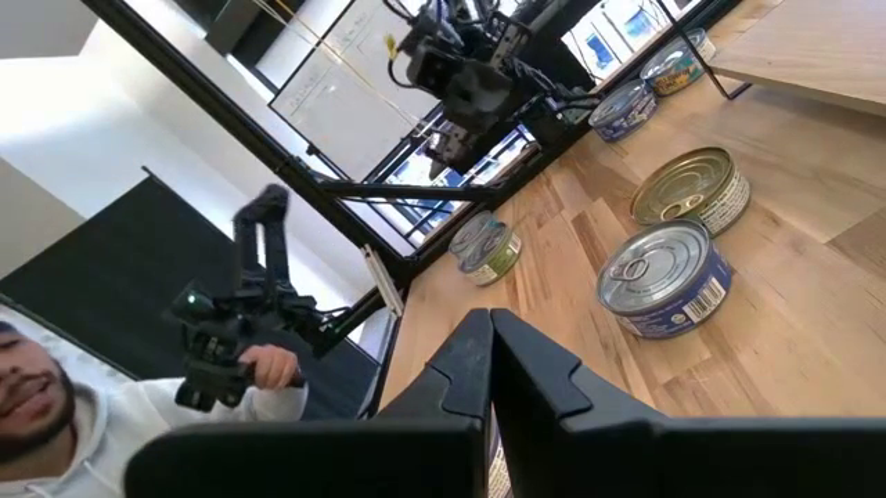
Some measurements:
Q: The gold-lidded can at [697, 188] left of the gripper? Yes or no?
A: no
Q: Please report the distance between the fingertips and the blue-labelled tin at [666, 275].
A: 231 millimetres
Q: tcp to the gold-lidded can at [697, 188] along the approach axis, how far
A: 245 millimetres
